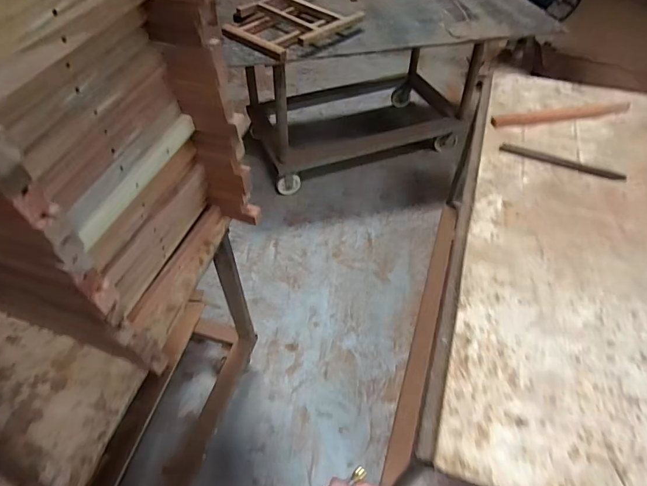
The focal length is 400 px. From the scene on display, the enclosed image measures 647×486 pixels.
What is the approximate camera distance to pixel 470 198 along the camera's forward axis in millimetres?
941

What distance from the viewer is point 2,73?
0.37 metres

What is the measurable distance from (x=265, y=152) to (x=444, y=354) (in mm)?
1482

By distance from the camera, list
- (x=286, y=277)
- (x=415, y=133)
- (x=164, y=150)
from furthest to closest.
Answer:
(x=415, y=133)
(x=286, y=277)
(x=164, y=150)

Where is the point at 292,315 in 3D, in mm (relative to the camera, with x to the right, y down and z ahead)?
(-124, 282, 1547)

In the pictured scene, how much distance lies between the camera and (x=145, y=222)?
0.67m

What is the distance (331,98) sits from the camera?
252.5cm

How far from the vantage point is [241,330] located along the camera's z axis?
121.5 centimetres

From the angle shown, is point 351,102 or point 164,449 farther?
point 351,102

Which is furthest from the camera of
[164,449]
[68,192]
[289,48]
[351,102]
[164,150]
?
[351,102]

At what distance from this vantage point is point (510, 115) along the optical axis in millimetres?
1107

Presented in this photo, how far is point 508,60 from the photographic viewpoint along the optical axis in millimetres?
2399

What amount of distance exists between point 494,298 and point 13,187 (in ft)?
2.41

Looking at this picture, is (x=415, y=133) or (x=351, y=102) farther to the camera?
(x=351, y=102)

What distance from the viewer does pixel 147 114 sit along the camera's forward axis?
59.3 centimetres

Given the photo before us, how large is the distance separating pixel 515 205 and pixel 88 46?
2.785 ft

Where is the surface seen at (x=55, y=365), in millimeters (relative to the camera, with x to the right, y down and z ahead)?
(-467, 213, 682)

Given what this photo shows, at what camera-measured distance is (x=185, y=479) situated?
1.04m

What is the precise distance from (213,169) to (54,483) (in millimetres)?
574

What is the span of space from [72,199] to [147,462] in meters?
1.07

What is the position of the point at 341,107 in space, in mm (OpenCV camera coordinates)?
(103, -807, 2396)

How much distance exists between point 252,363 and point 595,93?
4.484ft

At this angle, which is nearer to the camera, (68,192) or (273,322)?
(68,192)
